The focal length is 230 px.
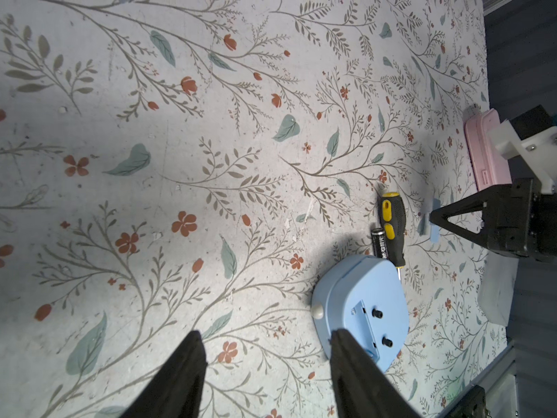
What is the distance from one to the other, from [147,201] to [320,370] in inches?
8.08

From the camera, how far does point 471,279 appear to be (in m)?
0.43

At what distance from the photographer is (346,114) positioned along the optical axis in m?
0.26

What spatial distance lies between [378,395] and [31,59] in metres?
0.21

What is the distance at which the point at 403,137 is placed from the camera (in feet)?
1.08

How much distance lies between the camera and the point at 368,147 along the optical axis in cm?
28.2

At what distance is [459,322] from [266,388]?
0.37 metres

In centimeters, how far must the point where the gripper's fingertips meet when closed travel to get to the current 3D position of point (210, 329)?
8.7

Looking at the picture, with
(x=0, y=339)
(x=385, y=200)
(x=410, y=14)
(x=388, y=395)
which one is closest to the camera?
(x=388, y=395)

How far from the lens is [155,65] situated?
152 mm

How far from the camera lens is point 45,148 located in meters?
0.12

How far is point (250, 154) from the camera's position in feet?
0.63

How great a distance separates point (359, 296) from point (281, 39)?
0.22 meters

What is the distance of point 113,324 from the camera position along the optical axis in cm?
13.2

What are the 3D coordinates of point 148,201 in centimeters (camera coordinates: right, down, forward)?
(-8.4, -0.4, 14.6)

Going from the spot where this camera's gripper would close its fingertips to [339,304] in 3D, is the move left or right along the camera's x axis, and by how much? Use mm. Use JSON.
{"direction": "right", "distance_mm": 54}

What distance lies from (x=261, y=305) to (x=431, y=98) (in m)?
0.39

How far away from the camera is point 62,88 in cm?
12.4

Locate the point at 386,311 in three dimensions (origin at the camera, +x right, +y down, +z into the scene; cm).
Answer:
(9.7, 8.6, 21.8)

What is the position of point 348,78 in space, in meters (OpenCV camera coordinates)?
(0.078, -0.136, 0.267)

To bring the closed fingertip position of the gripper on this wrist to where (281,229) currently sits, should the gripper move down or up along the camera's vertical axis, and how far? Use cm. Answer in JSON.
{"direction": "up", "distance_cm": 3.4}

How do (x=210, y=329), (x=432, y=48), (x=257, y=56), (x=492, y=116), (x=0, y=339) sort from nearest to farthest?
(x=0, y=339) → (x=210, y=329) → (x=257, y=56) → (x=432, y=48) → (x=492, y=116)

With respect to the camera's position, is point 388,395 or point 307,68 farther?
point 307,68

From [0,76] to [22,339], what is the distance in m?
0.12

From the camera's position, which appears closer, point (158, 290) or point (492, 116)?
point (158, 290)

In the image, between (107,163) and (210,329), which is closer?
(107,163)

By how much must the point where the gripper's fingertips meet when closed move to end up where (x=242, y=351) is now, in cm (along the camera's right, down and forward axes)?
(-2.2, 5.2, 8.3)
